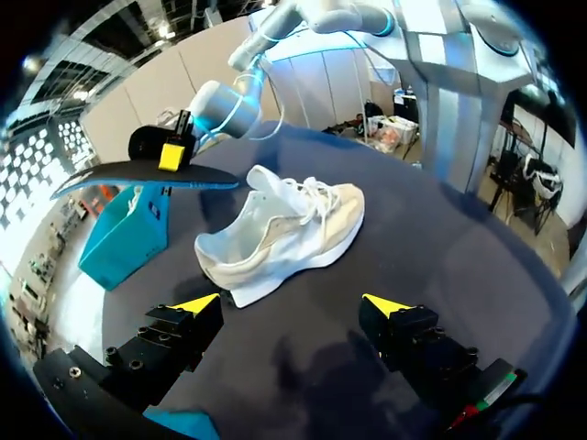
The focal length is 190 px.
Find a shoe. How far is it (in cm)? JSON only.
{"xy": [294, 226], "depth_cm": 24.2}
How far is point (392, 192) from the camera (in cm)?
37.5
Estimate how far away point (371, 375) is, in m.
0.169
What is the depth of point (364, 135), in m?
2.286
